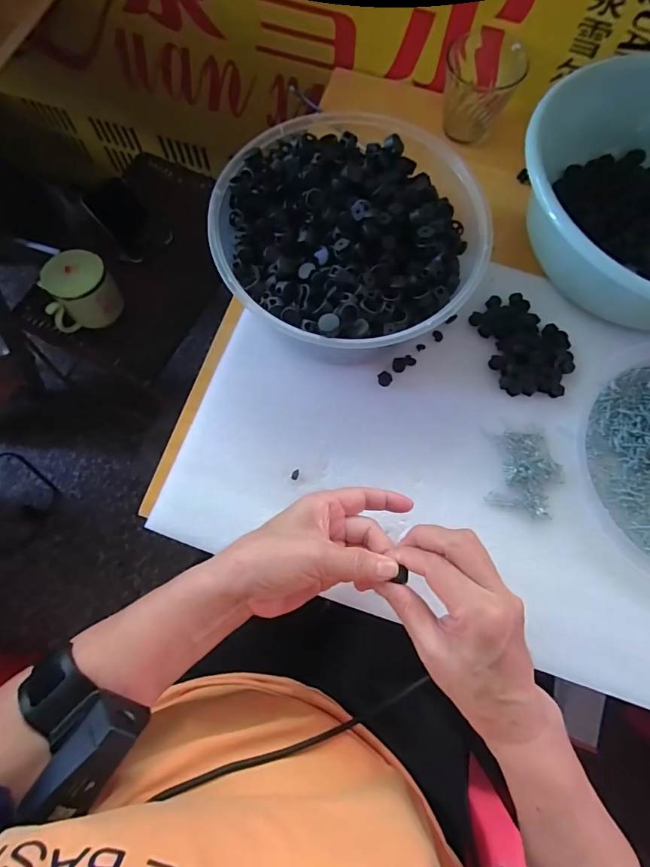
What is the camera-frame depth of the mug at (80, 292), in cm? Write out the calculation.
Edge pixels: (38, 285), (117, 286)
Actual size across the line of sight ≈ 11.9 cm
Size in the image = √((117 − 38)² + (286 − 285)²) = 79 px
Focal length ≈ 420 px
Distance from the camera = focal length × actual size / size in the image = 420 × 11.9 / 79 = 63.3 cm
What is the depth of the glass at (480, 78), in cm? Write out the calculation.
Edge pixels: (516, 39), (449, 139)
Actual size across the line of sight ≈ 14.5 cm
Size in the image = √((516 − 449)² + (139 − 39)²) = 120 px
Distance from the camera = focal length × actual size / size in the image = 420 × 14.5 / 120 = 50.8 cm
